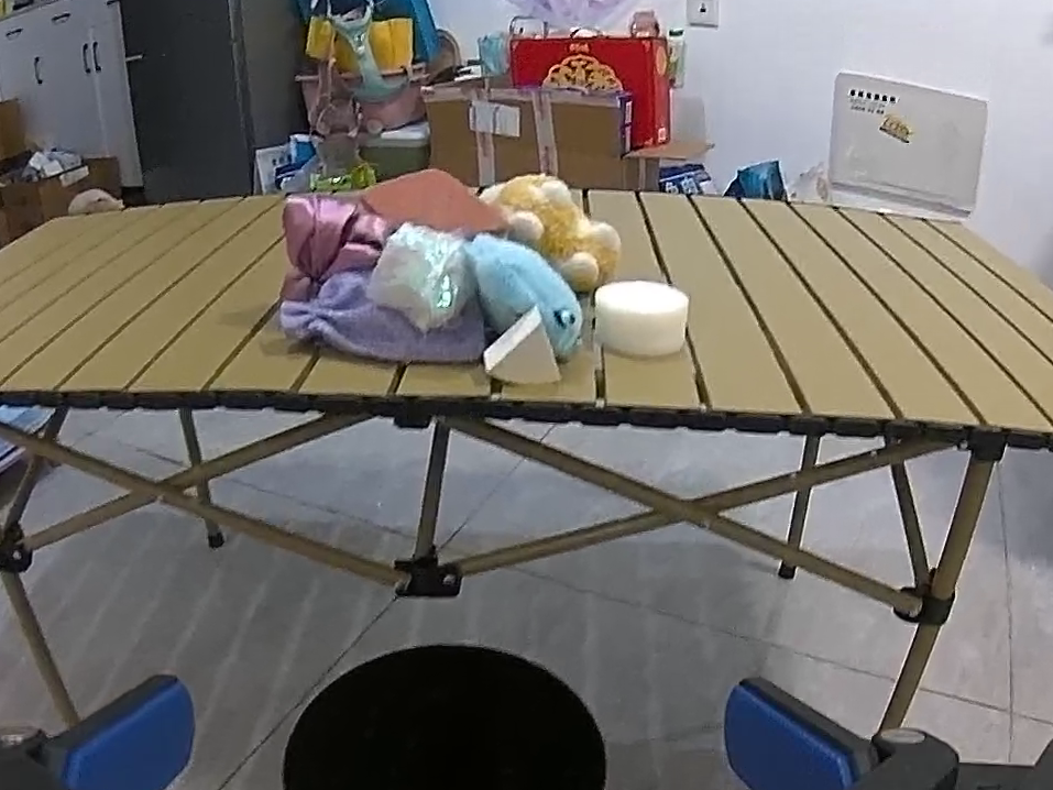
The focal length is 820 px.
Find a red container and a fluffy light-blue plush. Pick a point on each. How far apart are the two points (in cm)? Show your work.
Red container: at (572, 62), depth ≈ 180.2 cm
Fluffy light-blue plush: at (517, 281), depth ≈ 45.6 cm
Gap in the image plane ≈ 96.6 cm
Depth gap = 180.2 - 45.6 = 134.6 cm
Distance = √(gap in the image plane² + depth gap²) = √(96.6² + 134.6²) = 165.7 cm
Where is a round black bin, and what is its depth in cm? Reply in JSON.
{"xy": [445, 777], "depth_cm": 67.9}
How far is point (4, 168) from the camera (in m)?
2.982
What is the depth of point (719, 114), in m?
2.086
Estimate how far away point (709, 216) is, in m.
0.800
